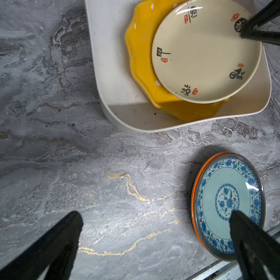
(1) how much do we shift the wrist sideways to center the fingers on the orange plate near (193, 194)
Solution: 5.6 cm right
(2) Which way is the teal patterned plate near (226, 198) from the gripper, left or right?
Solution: right
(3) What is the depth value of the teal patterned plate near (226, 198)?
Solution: 27.3 cm
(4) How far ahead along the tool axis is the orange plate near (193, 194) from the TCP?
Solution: 10.5 cm
